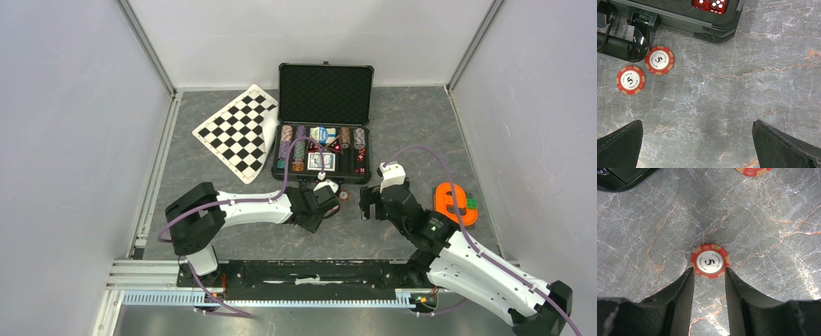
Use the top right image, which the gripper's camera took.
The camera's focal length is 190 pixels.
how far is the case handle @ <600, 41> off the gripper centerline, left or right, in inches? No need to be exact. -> left by 5 in
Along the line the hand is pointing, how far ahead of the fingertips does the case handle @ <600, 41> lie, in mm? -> 133 mm
